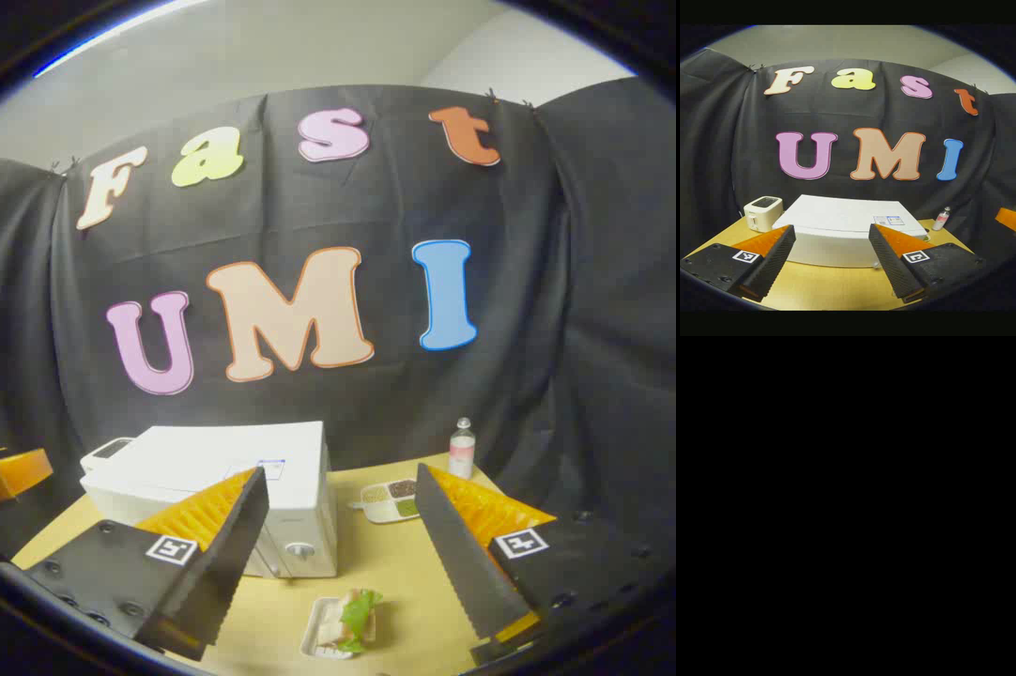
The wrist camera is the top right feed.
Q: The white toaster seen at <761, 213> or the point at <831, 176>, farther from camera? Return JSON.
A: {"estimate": "point at <831, 176>"}
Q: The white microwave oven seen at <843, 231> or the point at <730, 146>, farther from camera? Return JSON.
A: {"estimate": "point at <730, 146>"}
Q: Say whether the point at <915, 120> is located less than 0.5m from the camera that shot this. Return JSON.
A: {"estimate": false}
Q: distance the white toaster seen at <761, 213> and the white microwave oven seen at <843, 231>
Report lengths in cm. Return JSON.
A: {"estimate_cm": 36.4}
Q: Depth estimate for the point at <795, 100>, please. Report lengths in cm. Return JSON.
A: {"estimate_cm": 66.1}
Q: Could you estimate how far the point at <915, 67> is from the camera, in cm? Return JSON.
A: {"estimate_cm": 63.8}
